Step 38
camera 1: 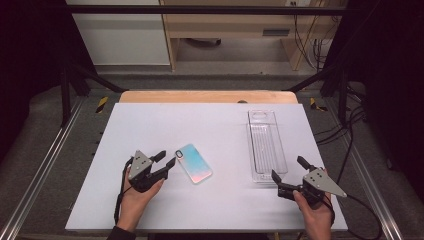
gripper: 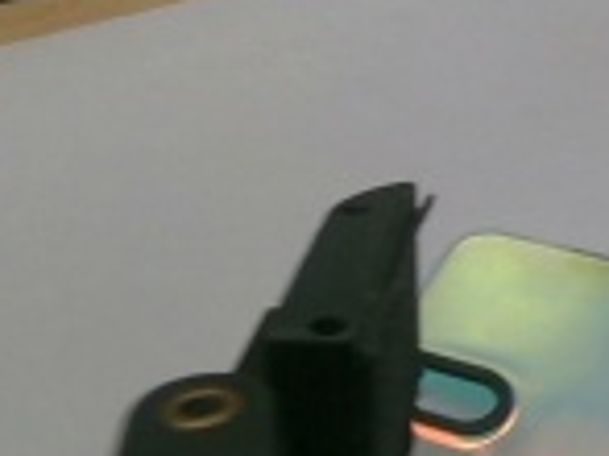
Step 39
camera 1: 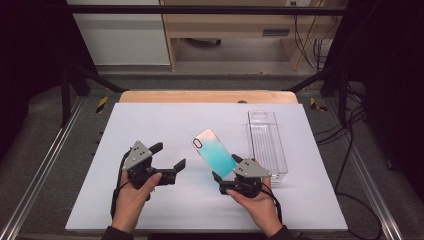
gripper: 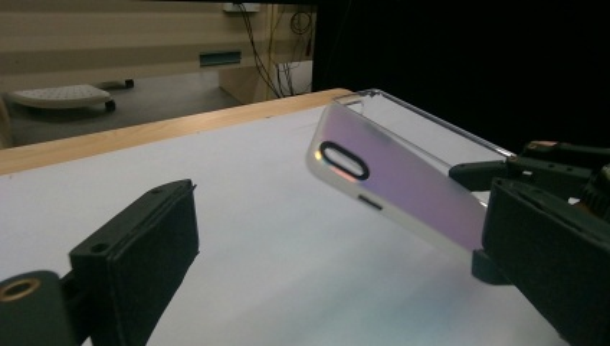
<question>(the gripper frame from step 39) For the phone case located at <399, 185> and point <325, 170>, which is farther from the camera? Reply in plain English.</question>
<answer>Of the phone case located at <399, 185> and point <325, 170>, the more distant from the viewpoint is the phone case located at <399, 185>.</answer>
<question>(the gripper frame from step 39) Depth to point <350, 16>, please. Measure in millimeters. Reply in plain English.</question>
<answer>The estimated depth of point <350, 16> from the camera is 1380 millimetres.</answer>
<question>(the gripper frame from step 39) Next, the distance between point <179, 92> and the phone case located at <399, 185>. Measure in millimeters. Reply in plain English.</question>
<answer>Taking depth into account, point <179, 92> and the phone case located at <399, 185> are 2113 millimetres apart.</answer>
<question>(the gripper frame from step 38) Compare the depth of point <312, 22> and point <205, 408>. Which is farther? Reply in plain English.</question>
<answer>Out of point <312, 22> and point <205, 408>, the one further from the camera is point <312, 22>.</answer>
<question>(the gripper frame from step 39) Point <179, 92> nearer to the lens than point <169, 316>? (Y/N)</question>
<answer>N.</answer>
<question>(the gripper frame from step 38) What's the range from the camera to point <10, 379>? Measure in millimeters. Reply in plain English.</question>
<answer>The distance from the camera to point <10, 379> is 236 millimetres.</answer>
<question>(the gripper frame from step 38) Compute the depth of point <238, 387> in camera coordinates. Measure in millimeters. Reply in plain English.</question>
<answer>The range from the camera to point <238, 387> is 75 millimetres.</answer>
